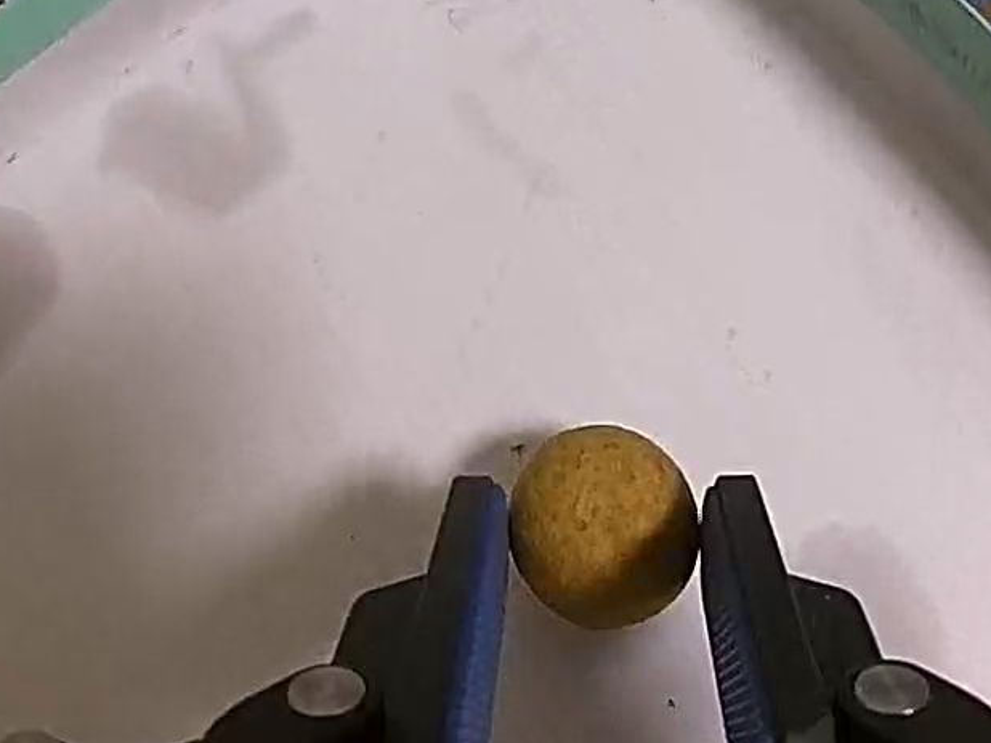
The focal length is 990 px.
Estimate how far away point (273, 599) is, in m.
0.140
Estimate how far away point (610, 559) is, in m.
0.117
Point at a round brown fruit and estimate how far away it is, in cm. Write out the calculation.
Location: (600, 509)
Opposite edges: (604, 426), (604, 628)
Size in the image = 628 - 426 = 202 px
True size ≈ 2.6 cm
Distance from the camera = focal length · true size / size in the image = 990 · 2.6 / 202 = 12.7 cm
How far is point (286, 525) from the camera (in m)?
0.145
